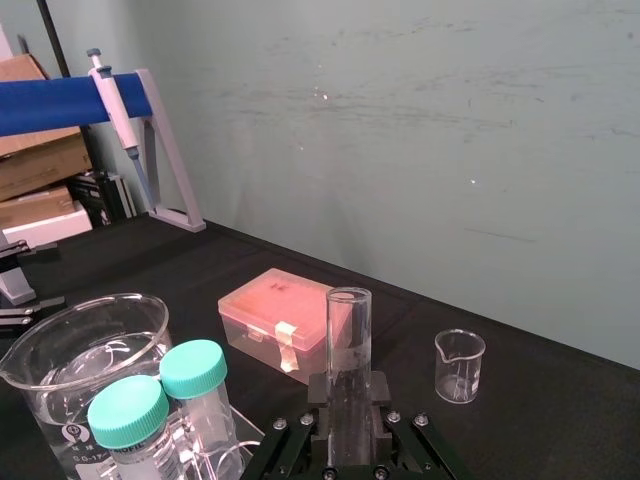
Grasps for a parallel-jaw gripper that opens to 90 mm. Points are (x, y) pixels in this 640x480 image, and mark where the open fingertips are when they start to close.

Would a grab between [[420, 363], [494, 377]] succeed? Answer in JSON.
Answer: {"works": true}

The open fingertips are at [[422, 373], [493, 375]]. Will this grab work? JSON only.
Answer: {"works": true}

